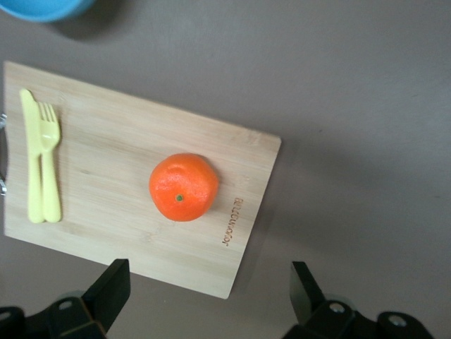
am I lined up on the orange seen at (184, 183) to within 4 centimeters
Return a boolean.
false
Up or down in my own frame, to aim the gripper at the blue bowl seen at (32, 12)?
up
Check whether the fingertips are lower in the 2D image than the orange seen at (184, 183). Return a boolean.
true
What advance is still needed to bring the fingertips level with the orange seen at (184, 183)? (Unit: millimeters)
119 millimeters
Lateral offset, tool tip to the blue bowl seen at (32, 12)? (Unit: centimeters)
left by 18.3 centimeters
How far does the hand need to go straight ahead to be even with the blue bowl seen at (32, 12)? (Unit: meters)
0.122 meters
